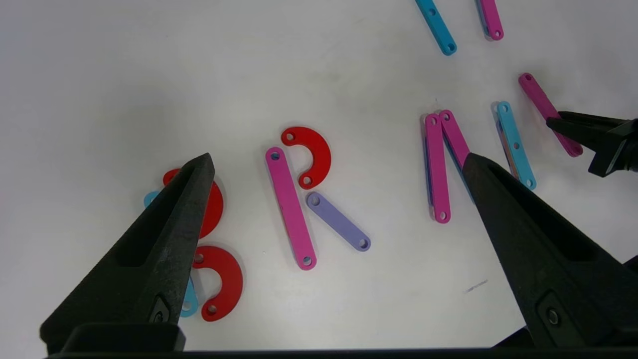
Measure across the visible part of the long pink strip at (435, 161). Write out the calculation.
Real span ≈ 13.0 cm
Edges: (431, 113), (442, 223)
Apparent span = √((442 - 431)² + (223 - 113)²) = 111 px
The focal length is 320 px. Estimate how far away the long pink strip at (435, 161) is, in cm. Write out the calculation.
Distance from the camera = focal length · real span / apparent span = 320 · 13.0 / 111 = 37.5 cm
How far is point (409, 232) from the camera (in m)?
0.372
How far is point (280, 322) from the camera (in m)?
0.326
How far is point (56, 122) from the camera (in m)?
0.298
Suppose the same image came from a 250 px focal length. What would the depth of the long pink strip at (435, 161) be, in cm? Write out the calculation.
Distance from the camera = focal length · real span / apparent span = 250 · 13.0 / 111 = 29.3 cm
